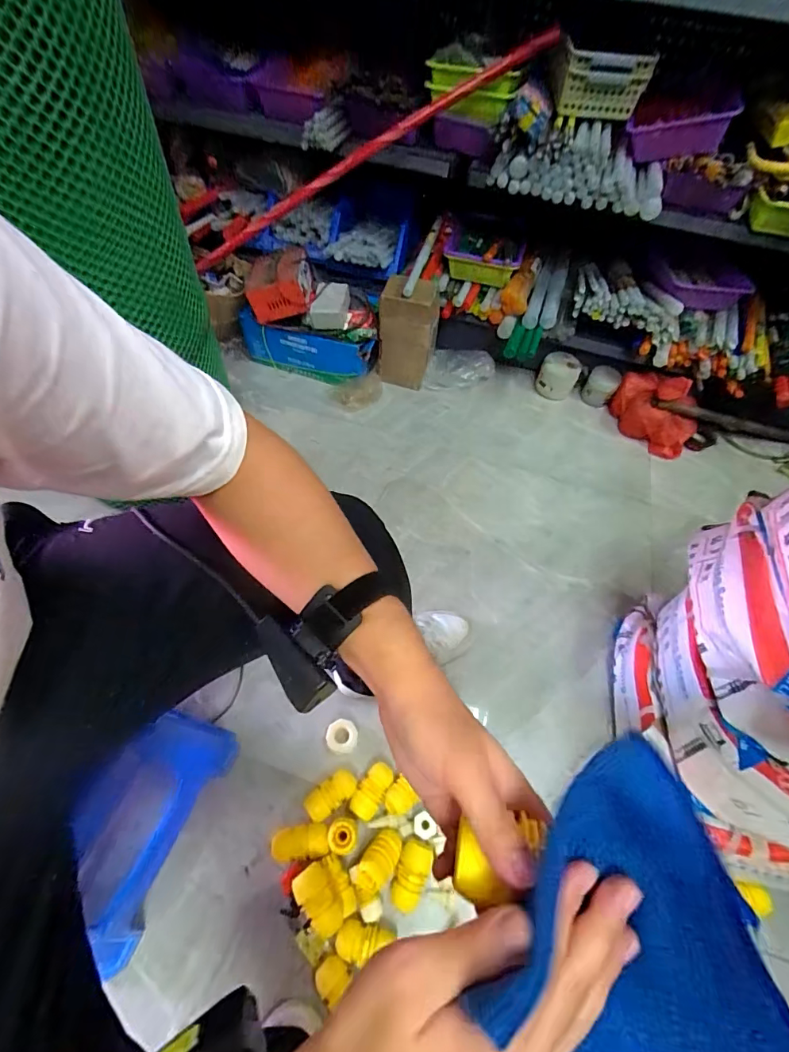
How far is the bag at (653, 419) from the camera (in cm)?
117.2
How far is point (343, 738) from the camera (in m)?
0.75
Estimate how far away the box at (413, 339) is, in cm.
118.7
